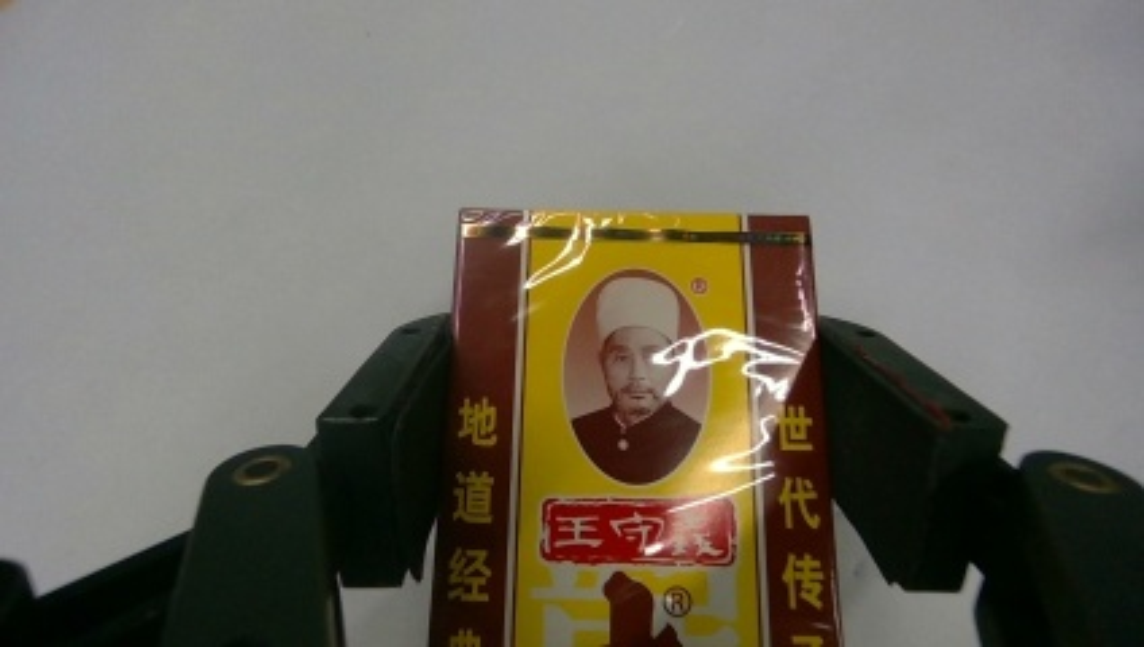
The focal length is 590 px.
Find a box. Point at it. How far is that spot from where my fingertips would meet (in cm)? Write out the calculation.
Where the fingertips would meet: at (622, 362), depth ≈ 11.4 cm
Box: at (638, 529), depth ≈ 7.6 cm
Ahead = object depth − fingertip depth = 7.6 − 11.4 = -3.8 cm
Right of the fingertips ≈ -0.1 cm
Down from the fingertips ≈ 1.9 cm
Straight-line distance = √(ahead² + right² + down²) = √((-3.8)² + (-0.1)² + 1.9²) = 4.2 cm
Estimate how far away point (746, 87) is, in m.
0.158
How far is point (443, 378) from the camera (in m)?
0.081
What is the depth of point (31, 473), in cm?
13.5
